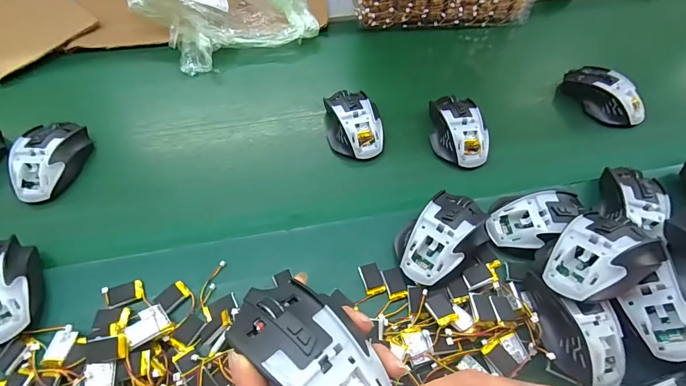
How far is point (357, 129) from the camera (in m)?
0.474
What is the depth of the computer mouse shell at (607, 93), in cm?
52.8
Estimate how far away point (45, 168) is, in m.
0.439
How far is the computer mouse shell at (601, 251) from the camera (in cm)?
34.2
